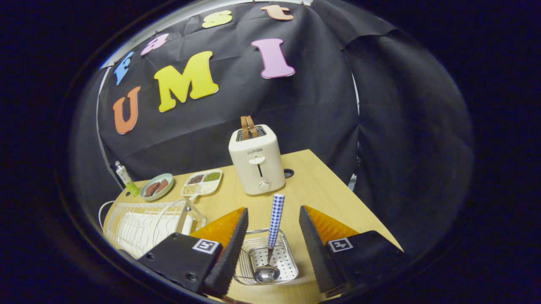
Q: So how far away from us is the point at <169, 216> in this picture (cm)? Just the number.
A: 27.3
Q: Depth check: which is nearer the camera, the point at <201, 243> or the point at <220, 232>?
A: point at <201, 243>
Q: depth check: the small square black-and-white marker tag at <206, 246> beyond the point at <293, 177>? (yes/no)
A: No.
